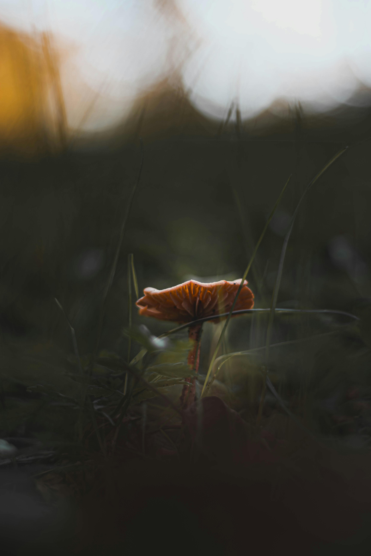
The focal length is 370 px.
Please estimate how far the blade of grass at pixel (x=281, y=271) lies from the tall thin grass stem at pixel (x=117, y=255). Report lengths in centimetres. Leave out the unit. 6.0
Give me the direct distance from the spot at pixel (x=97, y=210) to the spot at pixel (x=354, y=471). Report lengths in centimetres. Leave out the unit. 14.5
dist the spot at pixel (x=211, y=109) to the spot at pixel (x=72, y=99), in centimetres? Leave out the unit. 7.1
